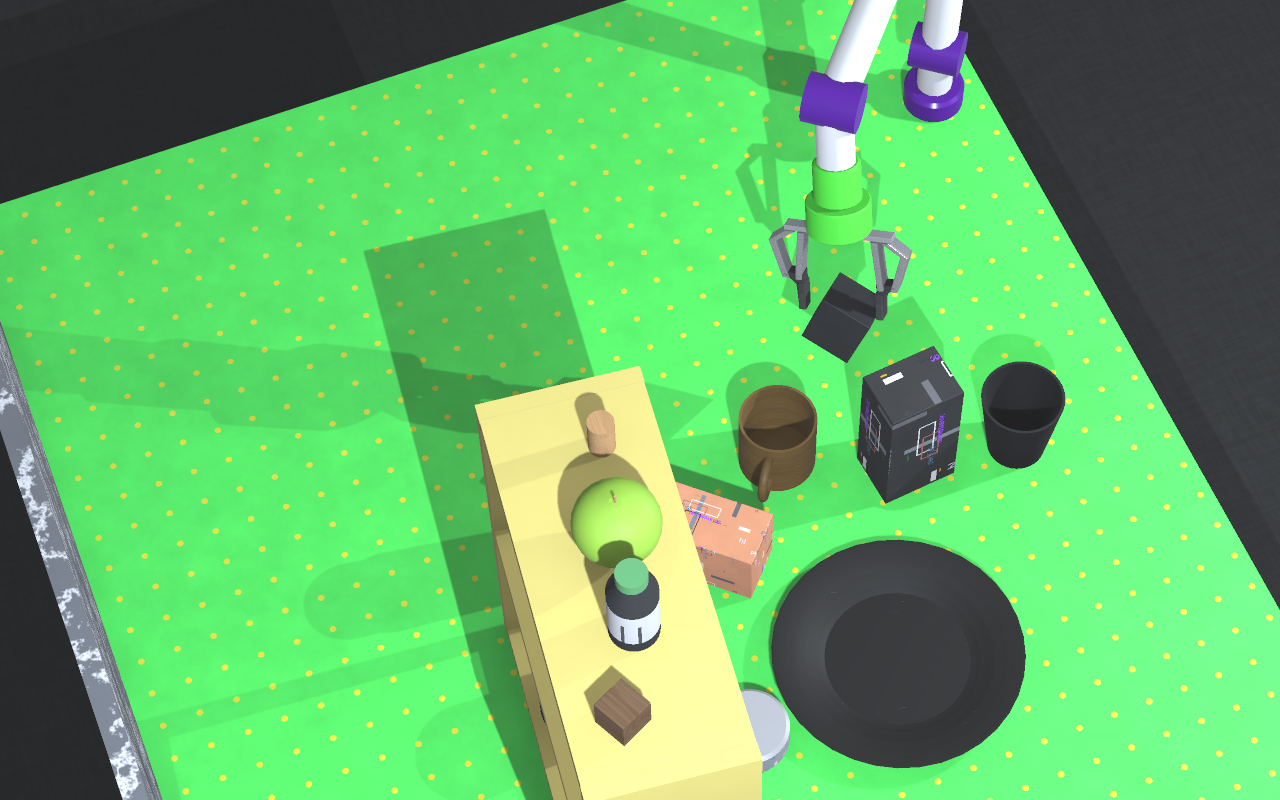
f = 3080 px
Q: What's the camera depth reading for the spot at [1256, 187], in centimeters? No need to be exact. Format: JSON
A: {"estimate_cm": 434}
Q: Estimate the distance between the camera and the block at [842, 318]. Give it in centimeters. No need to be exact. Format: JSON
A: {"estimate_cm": 328}
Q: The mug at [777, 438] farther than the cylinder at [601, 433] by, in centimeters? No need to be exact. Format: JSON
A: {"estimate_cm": 57}
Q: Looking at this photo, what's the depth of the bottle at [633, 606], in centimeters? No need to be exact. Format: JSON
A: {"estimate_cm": 270}
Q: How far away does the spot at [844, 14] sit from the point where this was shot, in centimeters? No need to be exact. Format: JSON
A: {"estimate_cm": 371}
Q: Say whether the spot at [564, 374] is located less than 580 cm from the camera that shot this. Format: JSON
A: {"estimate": true}
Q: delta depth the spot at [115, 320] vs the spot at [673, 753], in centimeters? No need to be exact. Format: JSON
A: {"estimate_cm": 79}
